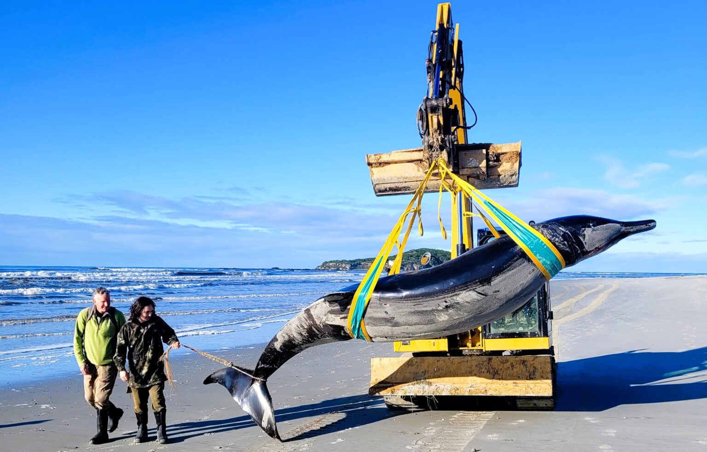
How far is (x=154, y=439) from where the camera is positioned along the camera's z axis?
21.5ft

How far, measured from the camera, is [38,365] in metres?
11.6

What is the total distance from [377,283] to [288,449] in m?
2.01

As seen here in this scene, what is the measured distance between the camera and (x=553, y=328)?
52.9 ft

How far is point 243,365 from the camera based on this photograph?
11703 millimetres

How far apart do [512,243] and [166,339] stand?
380cm

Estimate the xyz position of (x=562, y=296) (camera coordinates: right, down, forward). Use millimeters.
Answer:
(10160, 3420, 29516)

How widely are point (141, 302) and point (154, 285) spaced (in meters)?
36.2

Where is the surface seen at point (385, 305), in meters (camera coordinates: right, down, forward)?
(0.27, 0.68, 5.21)

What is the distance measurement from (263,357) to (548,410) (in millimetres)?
3434

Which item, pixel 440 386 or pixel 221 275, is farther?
pixel 221 275

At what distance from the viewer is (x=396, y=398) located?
291 inches

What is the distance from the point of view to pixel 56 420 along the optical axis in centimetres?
757

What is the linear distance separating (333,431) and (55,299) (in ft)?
84.3

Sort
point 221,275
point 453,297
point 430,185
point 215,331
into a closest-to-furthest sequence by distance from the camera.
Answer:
point 453,297 → point 430,185 → point 215,331 → point 221,275

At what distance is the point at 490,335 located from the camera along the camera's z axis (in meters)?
7.34

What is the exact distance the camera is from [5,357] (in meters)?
12.5

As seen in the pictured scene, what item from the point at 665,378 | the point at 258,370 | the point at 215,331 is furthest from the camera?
the point at 215,331

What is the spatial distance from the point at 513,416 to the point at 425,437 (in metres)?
1.35

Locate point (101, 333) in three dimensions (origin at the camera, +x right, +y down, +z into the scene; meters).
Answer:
(-2.73, 1.16, 6.60)

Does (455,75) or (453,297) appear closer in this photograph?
(453,297)

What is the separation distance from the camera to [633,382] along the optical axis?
9000 mm

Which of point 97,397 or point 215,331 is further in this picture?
point 215,331
